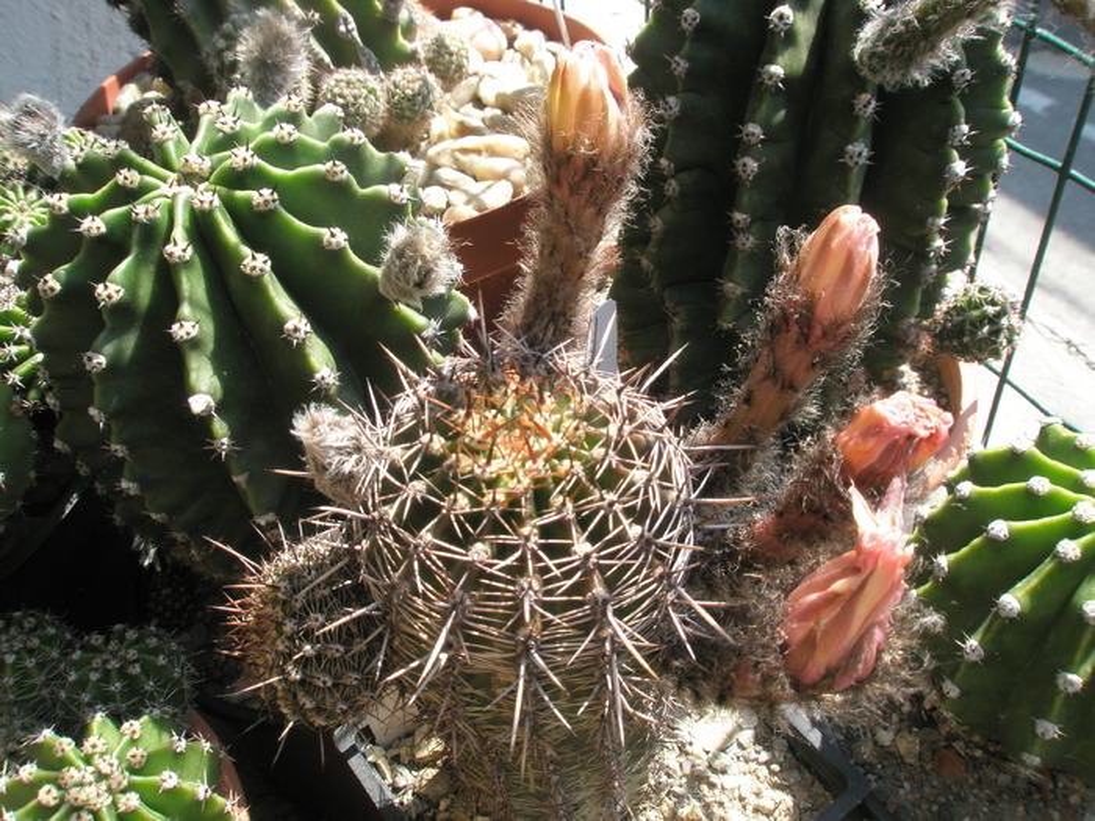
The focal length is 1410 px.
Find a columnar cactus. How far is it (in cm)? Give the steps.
Position in the image: (524, 513)
Endpoints: (499, 813), (562, 57)
Size in the image = √((562 - 499)² + (813 - 57)²) = 759 px
Physical size ≈ 16.0 cm
Distance from the camera = focal length · physical size / size in the image = 1410 · 16.0 / 759 = 29.7 cm
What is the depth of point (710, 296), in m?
0.415
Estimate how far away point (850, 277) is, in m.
0.292
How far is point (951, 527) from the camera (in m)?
0.385
